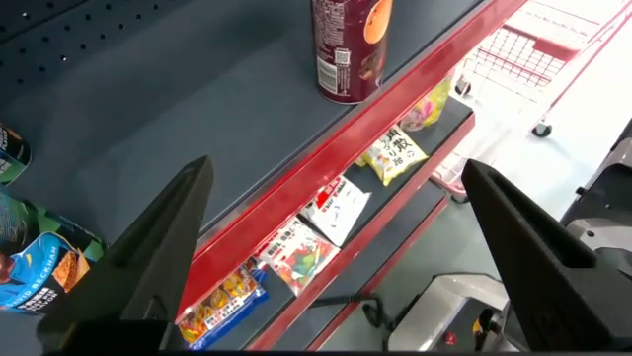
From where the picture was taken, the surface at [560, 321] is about 7.9 centimetres away.
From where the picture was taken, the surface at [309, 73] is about 34.1 centimetres away.
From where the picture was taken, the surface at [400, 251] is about 110.6 centimetres away.
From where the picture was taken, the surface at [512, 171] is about 129.7 centimetres away.
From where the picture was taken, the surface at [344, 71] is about 28.6 centimetres away.
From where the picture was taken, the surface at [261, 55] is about 36.4 centimetres away.
